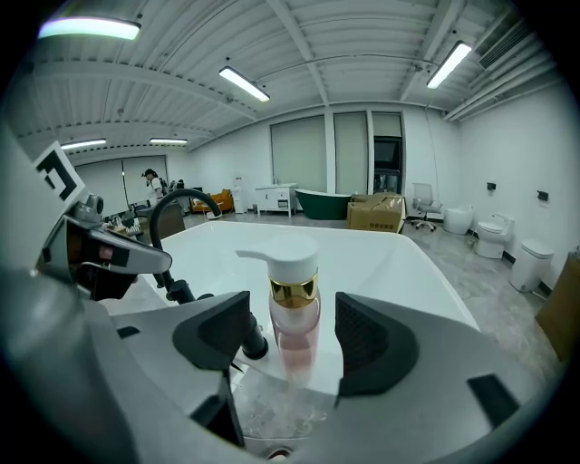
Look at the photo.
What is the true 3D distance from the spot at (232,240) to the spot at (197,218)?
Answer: Roughly 4.04 m
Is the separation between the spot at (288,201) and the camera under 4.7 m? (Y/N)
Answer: Y
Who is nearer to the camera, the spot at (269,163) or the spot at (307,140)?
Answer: The spot at (307,140)
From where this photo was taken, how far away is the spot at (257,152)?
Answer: Roughly 3.70 m
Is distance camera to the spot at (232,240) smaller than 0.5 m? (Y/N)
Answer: N
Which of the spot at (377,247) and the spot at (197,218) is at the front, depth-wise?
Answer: The spot at (377,247)
